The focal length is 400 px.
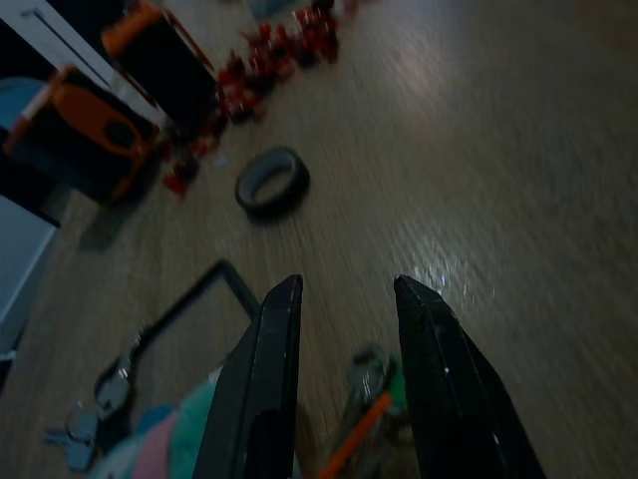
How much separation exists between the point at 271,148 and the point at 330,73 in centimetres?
7.2

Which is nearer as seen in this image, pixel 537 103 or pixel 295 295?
pixel 295 295

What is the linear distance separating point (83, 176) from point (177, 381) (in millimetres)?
196

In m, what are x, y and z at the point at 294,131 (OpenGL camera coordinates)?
(-0.018, 0.075, -0.272)

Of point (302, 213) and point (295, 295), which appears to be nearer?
point (295, 295)

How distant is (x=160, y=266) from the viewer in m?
0.26

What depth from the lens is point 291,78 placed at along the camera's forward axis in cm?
31.2

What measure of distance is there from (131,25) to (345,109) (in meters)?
0.18

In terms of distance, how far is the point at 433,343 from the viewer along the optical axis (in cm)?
8.2

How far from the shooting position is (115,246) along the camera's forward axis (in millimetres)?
307

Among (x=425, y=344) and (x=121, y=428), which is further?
(x=121, y=428)

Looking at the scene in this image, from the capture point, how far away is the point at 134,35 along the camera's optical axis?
30.5 centimetres

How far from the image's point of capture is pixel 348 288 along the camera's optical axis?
183mm

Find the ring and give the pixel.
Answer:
[271,182]

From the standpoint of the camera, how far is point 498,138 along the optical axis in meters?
0.19

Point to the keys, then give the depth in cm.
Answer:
[81, 451], 20.6 cm

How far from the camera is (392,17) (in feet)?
0.95

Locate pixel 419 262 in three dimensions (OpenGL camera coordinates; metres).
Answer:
(0.042, -0.009, -0.172)

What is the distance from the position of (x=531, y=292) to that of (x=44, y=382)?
0.29 m
